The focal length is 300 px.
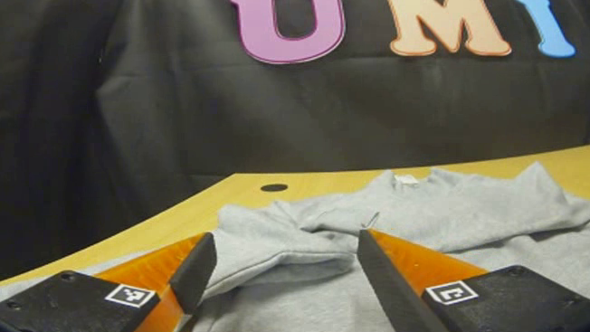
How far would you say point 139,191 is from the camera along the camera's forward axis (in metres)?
0.712

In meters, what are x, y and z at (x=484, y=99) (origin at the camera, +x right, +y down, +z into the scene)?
(0.463, -0.164, 0.577)

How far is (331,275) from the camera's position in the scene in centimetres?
21.0

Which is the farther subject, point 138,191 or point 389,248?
point 138,191

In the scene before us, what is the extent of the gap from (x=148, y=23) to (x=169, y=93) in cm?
24.2

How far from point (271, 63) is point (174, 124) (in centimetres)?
29.5

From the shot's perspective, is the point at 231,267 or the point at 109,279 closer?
the point at 109,279

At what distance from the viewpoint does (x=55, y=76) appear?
1.461ft

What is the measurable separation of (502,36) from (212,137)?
0.802 meters

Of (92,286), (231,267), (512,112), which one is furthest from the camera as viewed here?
(512,112)

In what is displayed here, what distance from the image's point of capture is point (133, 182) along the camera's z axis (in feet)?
2.321

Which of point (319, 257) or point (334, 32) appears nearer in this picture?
point (319, 257)

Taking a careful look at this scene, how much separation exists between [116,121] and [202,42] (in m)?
0.342

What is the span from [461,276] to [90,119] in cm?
81.2

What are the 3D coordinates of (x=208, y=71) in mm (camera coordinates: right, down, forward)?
(-207, -252, 631)

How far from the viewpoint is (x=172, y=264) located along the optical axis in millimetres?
110

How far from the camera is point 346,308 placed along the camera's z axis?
0.170 meters

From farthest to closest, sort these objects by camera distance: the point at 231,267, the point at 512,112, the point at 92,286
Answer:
1. the point at 512,112
2. the point at 231,267
3. the point at 92,286

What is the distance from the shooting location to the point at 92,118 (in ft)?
2.047

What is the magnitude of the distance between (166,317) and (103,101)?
0.804 m

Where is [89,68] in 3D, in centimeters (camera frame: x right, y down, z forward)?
(-52.6, -26.0, 55.8)

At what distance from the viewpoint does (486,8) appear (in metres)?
0.516

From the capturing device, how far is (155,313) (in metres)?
0.074
